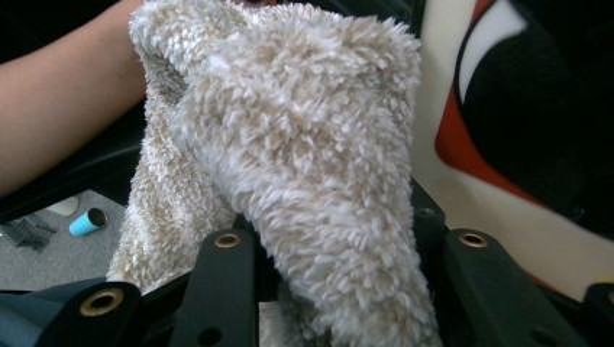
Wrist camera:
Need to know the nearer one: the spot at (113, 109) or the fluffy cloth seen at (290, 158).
the fluffy cloth seen at (290, 158)

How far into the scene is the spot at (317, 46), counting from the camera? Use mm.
78 millimeters

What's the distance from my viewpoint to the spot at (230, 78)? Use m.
0.076 meters

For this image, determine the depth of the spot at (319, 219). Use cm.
6.8 centimeters

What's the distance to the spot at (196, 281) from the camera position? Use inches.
2.4 inches

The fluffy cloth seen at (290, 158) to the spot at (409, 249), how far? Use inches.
1.3 inches

